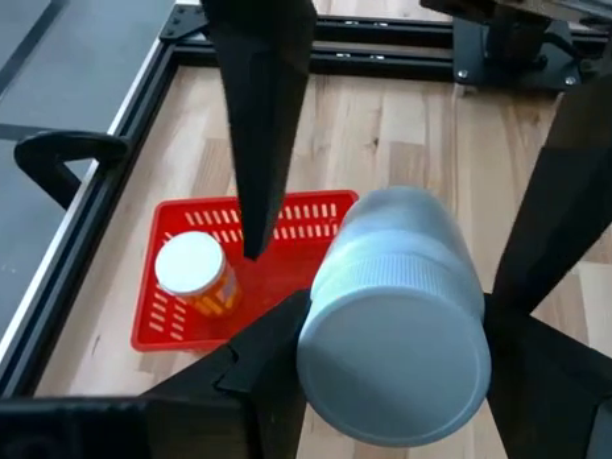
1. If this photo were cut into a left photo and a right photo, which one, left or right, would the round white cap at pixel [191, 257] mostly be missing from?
Right.
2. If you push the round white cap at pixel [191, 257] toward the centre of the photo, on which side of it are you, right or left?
Left.
